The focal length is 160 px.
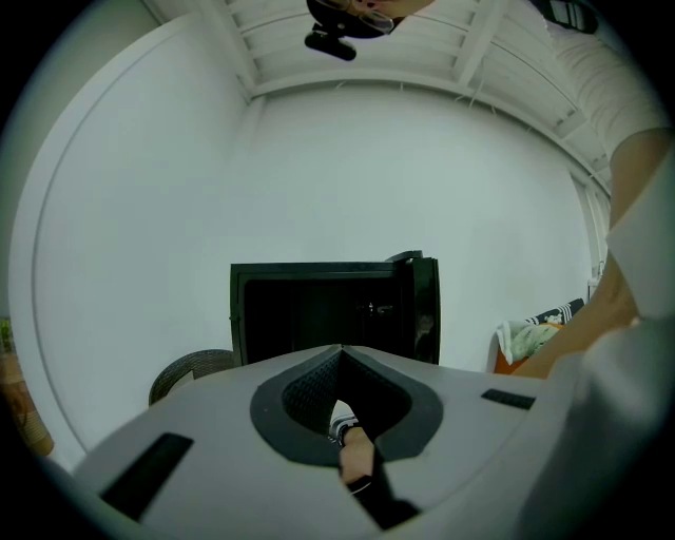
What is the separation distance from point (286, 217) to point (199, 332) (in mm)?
806

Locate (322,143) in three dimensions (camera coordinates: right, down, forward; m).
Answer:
(-0.120, -0.847, 0.923)

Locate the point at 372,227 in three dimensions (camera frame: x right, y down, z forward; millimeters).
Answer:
(184, -227, 861)

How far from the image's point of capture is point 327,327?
1.887 ft

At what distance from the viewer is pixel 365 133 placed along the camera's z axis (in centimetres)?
92.0

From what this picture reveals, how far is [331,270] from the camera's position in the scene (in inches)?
11.95

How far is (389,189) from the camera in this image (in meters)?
0.876

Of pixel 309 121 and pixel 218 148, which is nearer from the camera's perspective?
pixel 218 148

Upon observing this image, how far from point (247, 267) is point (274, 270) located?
0.059m

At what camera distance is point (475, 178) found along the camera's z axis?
86.4cm

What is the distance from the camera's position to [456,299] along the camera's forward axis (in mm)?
808

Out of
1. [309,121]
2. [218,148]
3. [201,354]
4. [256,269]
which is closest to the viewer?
[256,269]

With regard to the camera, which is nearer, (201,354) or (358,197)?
(201,354)

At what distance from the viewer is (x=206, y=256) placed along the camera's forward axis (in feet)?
2.597

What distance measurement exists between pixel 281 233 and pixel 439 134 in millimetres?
1402

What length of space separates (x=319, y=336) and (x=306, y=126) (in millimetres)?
1388

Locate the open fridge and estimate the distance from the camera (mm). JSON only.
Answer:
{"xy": [316, 312], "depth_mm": 580}

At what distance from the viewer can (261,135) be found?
37.41 inches
